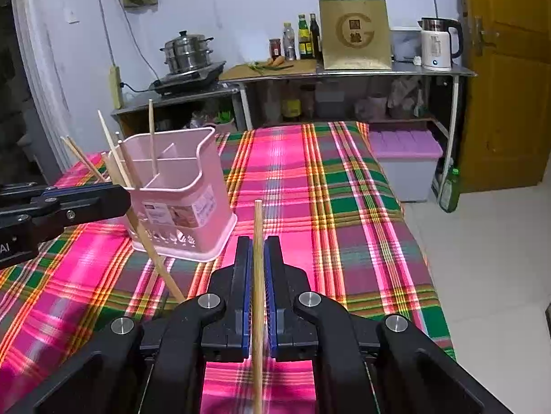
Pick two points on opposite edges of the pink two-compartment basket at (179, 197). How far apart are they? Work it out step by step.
Actual size: about 17.7 cm
Opposite edges: (165, 131), (194, 261)
Size in the image = sqrt((194 - 165)^2 + (261 - 131)^2) = 133 px
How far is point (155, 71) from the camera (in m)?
1.667
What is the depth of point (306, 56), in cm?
142.4
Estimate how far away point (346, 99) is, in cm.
143.8
